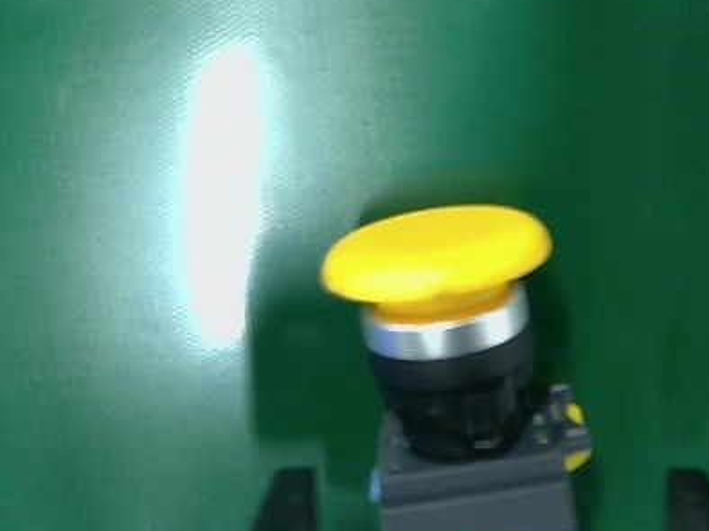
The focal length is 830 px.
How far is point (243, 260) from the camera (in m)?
0.168
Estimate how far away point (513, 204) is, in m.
0.169
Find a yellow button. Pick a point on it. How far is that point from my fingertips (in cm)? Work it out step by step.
Where the fingertips would meet: at (501, 505), depth ≈ 16.0 cm
Yellow button: at (445, 261), depth ≈ 14.5 cm
Forward = object depth - fingertip depth = 14.5 - 16.0 = -1.5 cm
Right of the fingertips ≈ -1.1 cm
Down from the fingertips ≈ -4.8 cm
Total distance = sqrt(forward^2 + right^2 + down^2) = sqrt((-1.5)^2 + (-1.1)^2 + (-4.8)^2) = 5.1 cm
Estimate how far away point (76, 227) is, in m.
0.166
